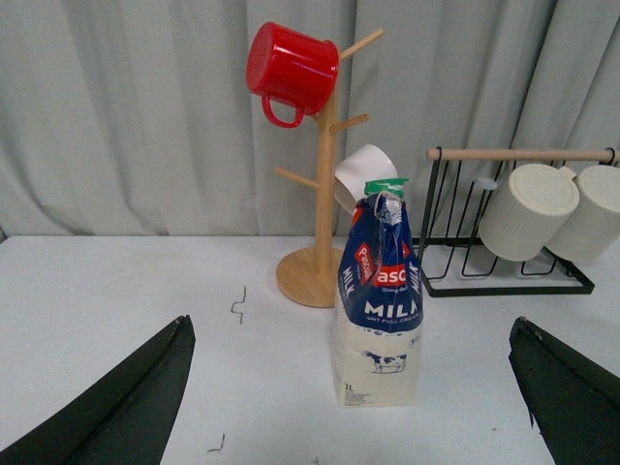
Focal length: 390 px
how far away is the milk seen at (380, 301) from the camera in this shot
(in cm) Answer in JSON. Answer: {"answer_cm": 29.5}
Please compare the spot at pixel (595, 247) and the spot at pixel (364, 422) and say which is nearer to the camera. Answer in JSON. Answer: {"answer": "spot at pixel (364, 422)"}
Between the spot at pixel (467, 181) and the spot at pixel (19, 335), which is at greater depth? Answer in JSON. Answer: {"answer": "spot at pixel (467, 181)"}
I need to know: is the spot at pixel (399, 201) over 13 centimeters from the camera? Answer in JSON. Answer: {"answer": true}
